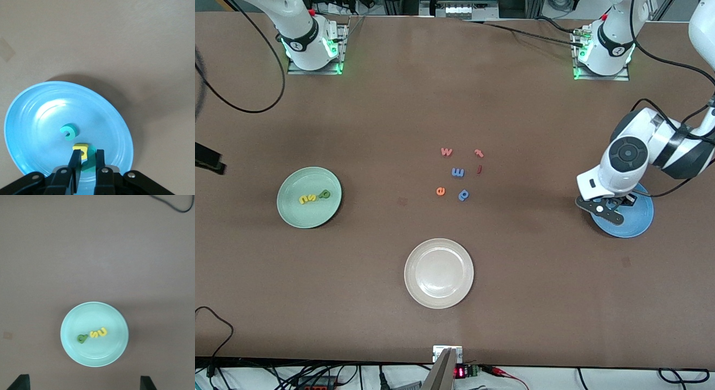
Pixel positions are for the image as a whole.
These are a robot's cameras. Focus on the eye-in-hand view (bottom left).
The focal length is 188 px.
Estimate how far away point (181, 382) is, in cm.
58.1
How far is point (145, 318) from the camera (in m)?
0.558
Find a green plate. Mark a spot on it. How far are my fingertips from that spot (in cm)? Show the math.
Where the fingertips would meet: pixel (86, 380), depth ≈ 16.4 cm
Green plate: pixel (93, 316), depth ≈ 56.3 cm
Ahead = object depth - fingertip depth = 56.3 - 16.4 = 39.9 cm
Right of the fingertips ≈ -0.7 cm
Down from the fingertips ≈ -4.7 cm
Total distance = √(ahead² + right² + down²) = √(39.9² + (-0.7)² + (-4.7)²) = 40.2 cm
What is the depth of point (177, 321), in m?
0.553
